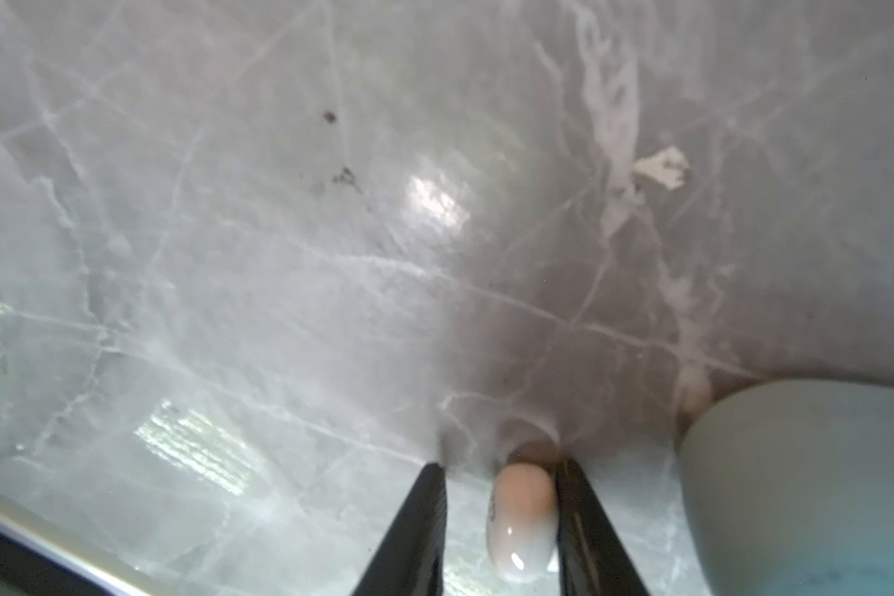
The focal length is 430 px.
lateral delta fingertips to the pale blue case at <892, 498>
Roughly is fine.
51 mm to the right.
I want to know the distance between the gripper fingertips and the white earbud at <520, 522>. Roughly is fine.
10 mm.
